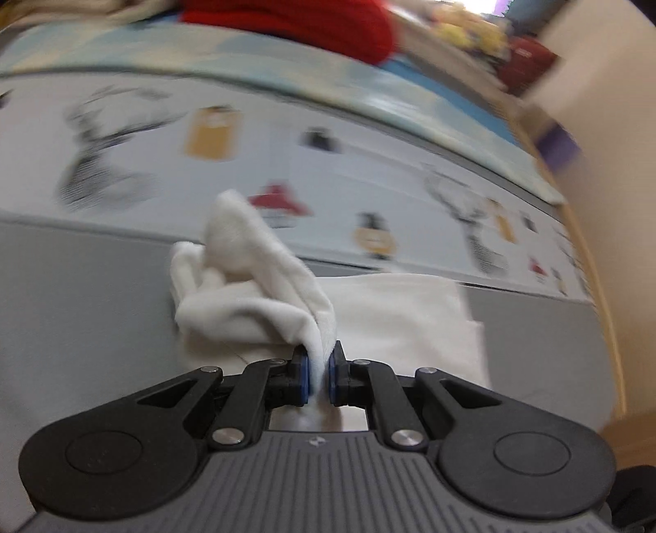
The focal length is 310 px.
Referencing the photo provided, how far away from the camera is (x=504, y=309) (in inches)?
18.42

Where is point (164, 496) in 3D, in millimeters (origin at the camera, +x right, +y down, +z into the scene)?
(-28, 40, 38)

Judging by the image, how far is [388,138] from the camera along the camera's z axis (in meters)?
0.552

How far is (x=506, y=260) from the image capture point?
0.540 metres

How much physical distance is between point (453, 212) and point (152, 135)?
1.701 ft

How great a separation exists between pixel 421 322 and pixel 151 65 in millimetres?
599

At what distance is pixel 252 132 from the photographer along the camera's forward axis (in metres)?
0.409

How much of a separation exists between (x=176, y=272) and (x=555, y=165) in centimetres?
170.8

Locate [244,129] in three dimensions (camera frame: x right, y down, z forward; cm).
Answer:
(-11.2, -21.5, 40.5)

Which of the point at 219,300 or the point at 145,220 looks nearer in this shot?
the point at 219,300

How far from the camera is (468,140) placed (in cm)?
72.7

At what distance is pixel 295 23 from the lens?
1.826ft

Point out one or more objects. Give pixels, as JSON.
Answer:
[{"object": "small white garment", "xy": [262, 287]}]

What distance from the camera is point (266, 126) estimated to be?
0.426 m

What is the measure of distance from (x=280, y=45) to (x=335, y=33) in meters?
0.149

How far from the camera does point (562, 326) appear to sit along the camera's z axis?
0.555 metres

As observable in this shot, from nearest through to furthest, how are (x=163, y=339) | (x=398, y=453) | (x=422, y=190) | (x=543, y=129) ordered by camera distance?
(x=398, y=453) → (x=163, y=339) → (x=422, y=190) → (x=543, y=129)

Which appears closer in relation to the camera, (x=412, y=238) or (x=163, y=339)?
(x=163, y=339)
